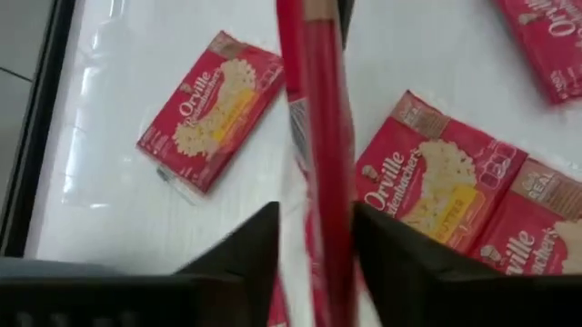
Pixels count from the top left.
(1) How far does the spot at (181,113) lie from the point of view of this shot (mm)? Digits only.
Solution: 310
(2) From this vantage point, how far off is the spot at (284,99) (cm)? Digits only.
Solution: 29.8
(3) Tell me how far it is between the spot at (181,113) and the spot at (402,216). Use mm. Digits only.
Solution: 239
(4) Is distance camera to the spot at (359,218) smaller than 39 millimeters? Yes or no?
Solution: no
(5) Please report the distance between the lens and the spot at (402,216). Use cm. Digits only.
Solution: 22.9
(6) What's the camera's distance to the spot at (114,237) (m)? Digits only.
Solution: 0.302
